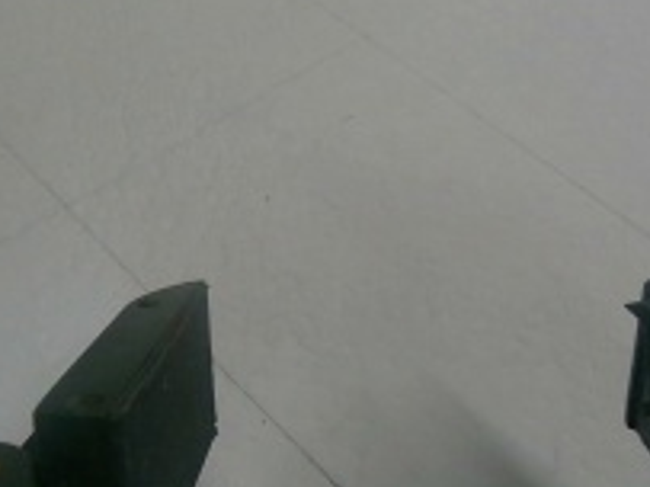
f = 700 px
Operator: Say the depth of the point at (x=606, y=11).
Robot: 21.1 centimetres from the camera.
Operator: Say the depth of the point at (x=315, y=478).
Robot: 12.0 centimetres from the camera.
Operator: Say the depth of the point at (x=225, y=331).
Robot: 13.7 centimetres from the camera.
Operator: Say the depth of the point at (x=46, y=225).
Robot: 14.9 centimetres from the camera.
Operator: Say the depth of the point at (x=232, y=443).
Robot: 12.3 centimetres from the camera.
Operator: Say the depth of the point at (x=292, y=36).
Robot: 19.2 centimetres from the camera.
